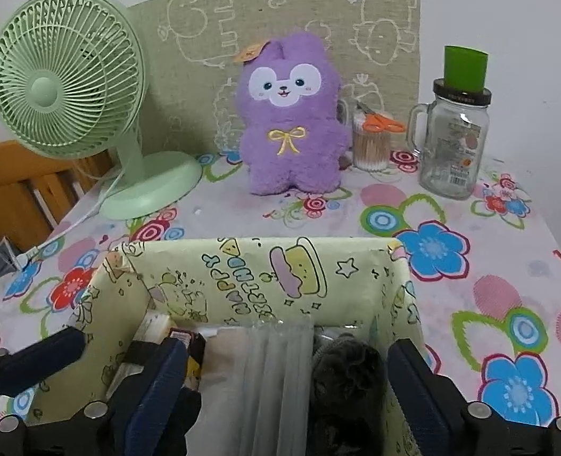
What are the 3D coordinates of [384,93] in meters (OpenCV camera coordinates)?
(0.152, -0.203, 0.444)

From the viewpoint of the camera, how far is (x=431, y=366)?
21.3 centimetres

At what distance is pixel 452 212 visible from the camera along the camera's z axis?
35.5 centimetres

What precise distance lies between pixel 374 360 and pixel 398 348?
7.3cm

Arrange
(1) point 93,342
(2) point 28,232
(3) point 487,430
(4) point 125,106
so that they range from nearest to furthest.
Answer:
(3) point 487,430 → (1) point 93,342 → (4) point 125,106 → (2) point 28,232

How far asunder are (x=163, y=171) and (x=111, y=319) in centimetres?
31.8

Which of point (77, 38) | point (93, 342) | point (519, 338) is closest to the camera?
point (93, 342)

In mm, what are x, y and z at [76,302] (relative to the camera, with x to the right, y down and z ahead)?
(-228, 78, 307)

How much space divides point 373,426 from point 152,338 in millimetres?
147

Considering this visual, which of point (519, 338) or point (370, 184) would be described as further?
point (370, 184)

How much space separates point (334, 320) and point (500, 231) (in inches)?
9.70

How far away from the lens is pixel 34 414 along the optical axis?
0.372 feet

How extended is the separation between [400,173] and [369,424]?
35.5 centimetres

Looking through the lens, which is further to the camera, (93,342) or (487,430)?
(93,342)

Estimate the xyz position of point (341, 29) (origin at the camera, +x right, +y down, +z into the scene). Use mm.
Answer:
(83, -282, 397)

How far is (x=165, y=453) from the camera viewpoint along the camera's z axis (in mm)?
82

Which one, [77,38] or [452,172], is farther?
[452,172]

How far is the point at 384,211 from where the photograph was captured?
369mm

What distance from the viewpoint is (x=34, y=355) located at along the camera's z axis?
0.361 feet

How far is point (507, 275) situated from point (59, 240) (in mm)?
572

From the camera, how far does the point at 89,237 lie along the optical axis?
40.1 centimetres

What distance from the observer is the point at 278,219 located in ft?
1.243

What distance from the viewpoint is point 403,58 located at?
405mm
